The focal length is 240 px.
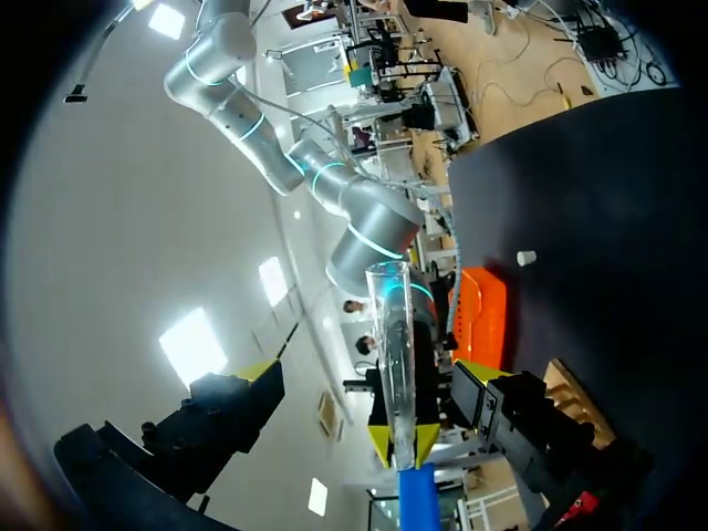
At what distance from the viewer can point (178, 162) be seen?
1.504 metres

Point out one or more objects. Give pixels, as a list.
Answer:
- tube [392, 332]

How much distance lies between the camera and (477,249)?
535mm

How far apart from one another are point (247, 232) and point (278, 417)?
2.398 m

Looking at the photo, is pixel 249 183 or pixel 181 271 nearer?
pixel 181 271

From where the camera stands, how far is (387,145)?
14.552ft

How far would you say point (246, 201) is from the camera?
9.129 feet

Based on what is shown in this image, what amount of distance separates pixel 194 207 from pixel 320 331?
3.295m

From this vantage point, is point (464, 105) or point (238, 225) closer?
point (464, 105)

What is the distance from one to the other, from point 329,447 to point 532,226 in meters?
4.662

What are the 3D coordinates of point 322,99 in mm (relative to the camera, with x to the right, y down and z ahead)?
(-1029, -4256, 4370)

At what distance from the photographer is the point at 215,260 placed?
2049 mm

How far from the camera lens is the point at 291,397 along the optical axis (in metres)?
2.908

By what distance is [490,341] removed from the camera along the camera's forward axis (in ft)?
1.418

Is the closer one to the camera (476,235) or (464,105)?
(476,235)

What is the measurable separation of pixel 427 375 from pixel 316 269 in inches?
192.80

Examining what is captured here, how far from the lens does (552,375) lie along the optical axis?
23.7cm

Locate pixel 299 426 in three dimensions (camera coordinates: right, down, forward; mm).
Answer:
(-960, 2171, 2813)
